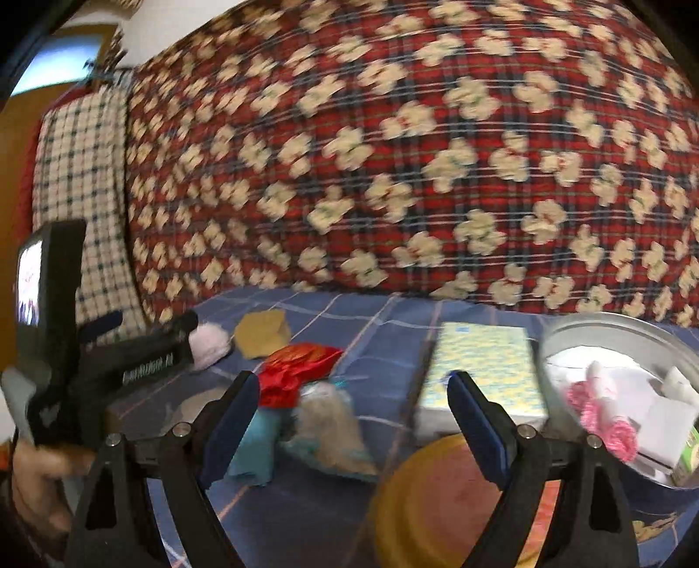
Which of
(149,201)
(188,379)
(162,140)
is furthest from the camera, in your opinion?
(149,201)

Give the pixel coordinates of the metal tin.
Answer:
(612, 326)

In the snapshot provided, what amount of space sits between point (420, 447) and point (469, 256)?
0.995ft

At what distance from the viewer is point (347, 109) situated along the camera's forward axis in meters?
0.342

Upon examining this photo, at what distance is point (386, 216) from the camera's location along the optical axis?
40.0 centimetres

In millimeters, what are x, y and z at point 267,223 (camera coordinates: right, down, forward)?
(-163, -148, 478)

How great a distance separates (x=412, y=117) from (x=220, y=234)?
1.612 ft

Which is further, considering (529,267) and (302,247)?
(302,247)

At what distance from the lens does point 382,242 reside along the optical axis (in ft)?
1.385

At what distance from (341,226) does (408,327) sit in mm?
197

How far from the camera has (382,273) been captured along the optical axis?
1.476 feet

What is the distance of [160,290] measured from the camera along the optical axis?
0.705m

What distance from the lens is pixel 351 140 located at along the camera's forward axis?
0.362 metres

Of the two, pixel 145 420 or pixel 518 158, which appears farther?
pixel 518 158

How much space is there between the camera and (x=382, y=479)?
159 millimetres

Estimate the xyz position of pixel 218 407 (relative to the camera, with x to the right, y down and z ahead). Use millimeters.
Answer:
(-47, 38, 81)

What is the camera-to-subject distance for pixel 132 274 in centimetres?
67.5

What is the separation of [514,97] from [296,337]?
47.8cm
